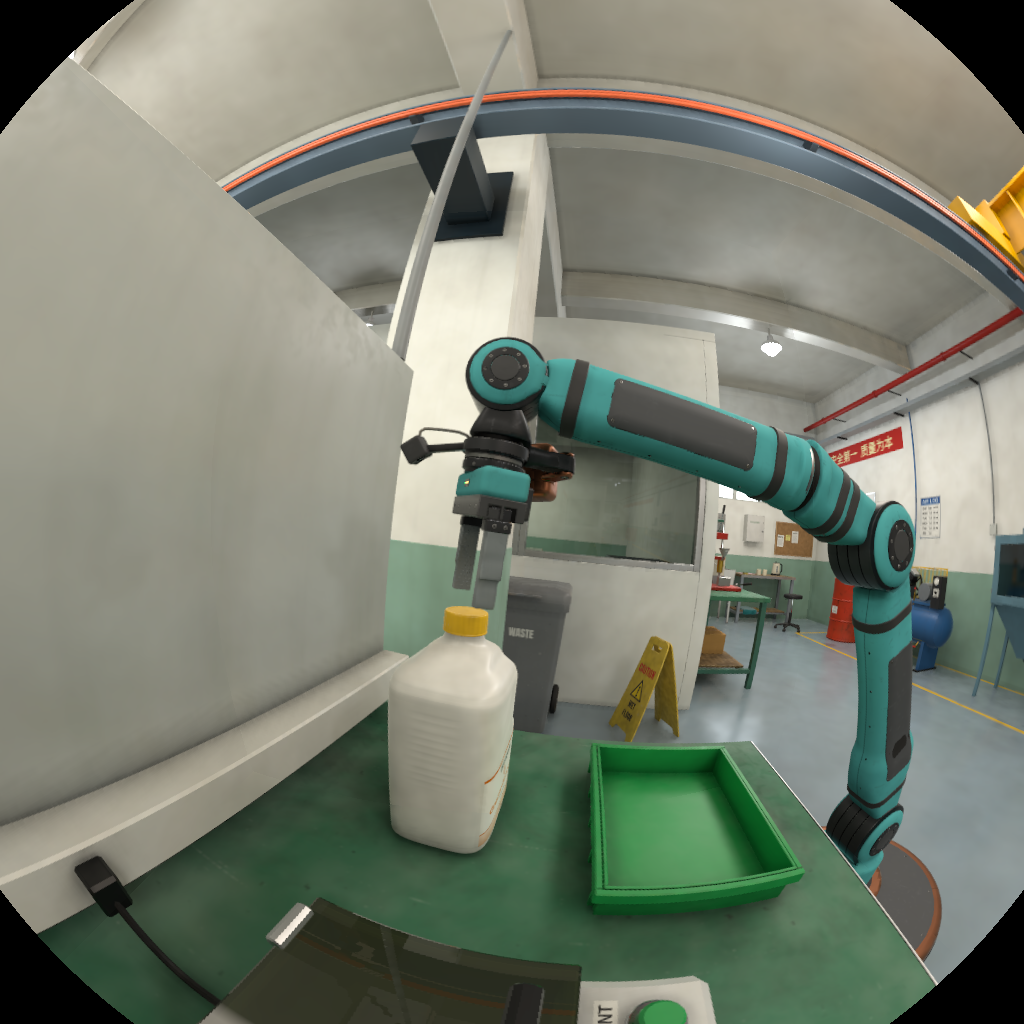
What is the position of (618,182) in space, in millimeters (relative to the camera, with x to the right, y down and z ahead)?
(906, -2802, 2323)

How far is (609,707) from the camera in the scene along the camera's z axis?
92.94 inches

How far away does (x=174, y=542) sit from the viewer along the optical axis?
0.24 meters

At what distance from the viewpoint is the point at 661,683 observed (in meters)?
2.06

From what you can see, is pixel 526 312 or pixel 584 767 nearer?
pixel 584 767

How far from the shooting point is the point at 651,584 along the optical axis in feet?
7.85

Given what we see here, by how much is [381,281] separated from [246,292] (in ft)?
16.23

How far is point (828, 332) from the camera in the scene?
3.19 meters

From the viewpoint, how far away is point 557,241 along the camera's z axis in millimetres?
3062

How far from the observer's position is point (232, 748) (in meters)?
0.26

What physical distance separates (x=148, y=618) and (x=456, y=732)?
0.29 meters

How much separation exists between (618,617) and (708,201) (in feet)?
11.72

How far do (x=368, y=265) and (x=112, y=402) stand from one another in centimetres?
485.7

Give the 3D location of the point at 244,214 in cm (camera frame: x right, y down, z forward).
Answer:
(-26.8, -29.8, 23.4)

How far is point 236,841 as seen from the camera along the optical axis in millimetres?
218

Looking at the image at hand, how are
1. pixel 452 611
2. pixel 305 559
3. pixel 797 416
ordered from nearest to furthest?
pixel 452 611, pixel 305 559, pixel 797 416

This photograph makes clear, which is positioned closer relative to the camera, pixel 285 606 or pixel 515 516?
pixel 515 516

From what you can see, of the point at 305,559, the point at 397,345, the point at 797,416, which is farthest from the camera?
the point at 797,416

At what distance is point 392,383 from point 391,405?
39 millimetres

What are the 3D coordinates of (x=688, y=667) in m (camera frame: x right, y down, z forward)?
(1.217, 1.072, 2.305)

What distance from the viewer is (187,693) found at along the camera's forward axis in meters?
0.24

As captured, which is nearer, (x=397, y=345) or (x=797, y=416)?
(x=397, y=345)

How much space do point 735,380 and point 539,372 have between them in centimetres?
699.0
